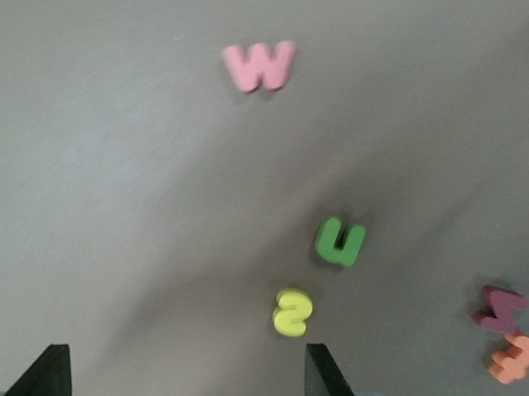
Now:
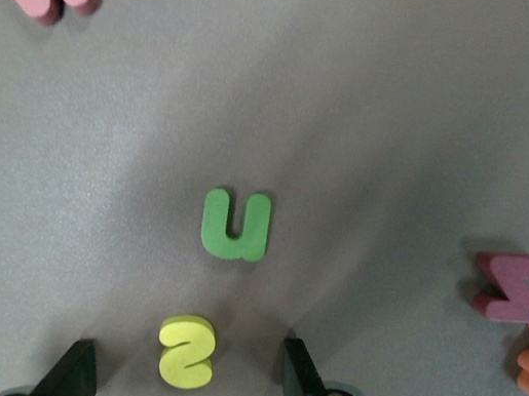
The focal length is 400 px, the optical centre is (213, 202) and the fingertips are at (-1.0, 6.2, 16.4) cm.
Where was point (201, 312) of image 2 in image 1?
[305, 291]
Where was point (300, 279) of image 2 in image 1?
[371, 283]
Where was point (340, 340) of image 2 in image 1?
[385, 325]
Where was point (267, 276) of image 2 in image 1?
[352, 277]
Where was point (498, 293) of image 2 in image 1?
[491, 313]
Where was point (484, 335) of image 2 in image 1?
[475, 337]
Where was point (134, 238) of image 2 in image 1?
[272, 239]
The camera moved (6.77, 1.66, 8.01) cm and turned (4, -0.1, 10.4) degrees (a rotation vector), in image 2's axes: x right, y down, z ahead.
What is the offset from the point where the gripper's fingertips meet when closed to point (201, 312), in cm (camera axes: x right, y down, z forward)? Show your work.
In image 1: (305, 291)
Lens distortion: small
Without the rotation = (305, 291) rotated by (-4, 0.1, -10.4) degrees = (325, 302)
Disparity in x = 325 − 201 = 124 px
Pixels from centre = 325 − 213 = 112 px
Depth = (focal length × move right − pixels from centre × move ahead) ÷ disparity = (400 × 6.77 − 112 × 8.01) ÷ 124 = (2708 − 897.12) ÷ 124 = 1810.88 ÷ 124 = 14.6 cm
Right of the camera = (x − centre x) × depth ÷ focal length = (201 − 213) × 14.6 ÷ 400 = -0.4 cm
Down from the camera = (y − centre y) × depth ÷ focal length = (312 − 202) × 14.6 ÷ 400 = 4.0 cm
From the fingertips = (right, down, depth) − fingertips = (-0.4, 4.0, 14.6) − (-1.0, 6.2, 16.4) = (0.6, -2.2, -1.8) cm
Would the fingertips close on that exact spot? no
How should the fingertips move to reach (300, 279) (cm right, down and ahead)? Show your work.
In image 1: (371, 283)
Lens distortion: small
Without the rotation = (371, 283) rotated by (-4, 0.1, -10.4) degrees = (389, 282)
Disparity in x = 389 − 300 = 89 px
Pixels from centre = 389 − 213 = 176 px
Depth = (focal length × move right − pixels from centre × move ahead) ÷ disparity = (400 × 6.77 − 176 × 8.01) ÷ 89 = (2708 − 1409.76) ÷ 89 = 1298.24 ÷ 89 = 14.6 cm
Right of the camera = (x − centre x) × depth ÷ focal length = (300 − 213) × 14.6 ÷ 400 = 3.2 cm
Down from the camera = (y − centre y) × depth ÷ focal length = (279 − 202) × 14.6 ÷ 400 = 2.8 cm
From the fingertips = (right, down, depth) − fingertips = (3.2, 2.8, 14.6) − (-1.0, 6.2, 16.4) = (4.2, -3.4, -1.8) cm
Would the fingertips close on that exact spot? no
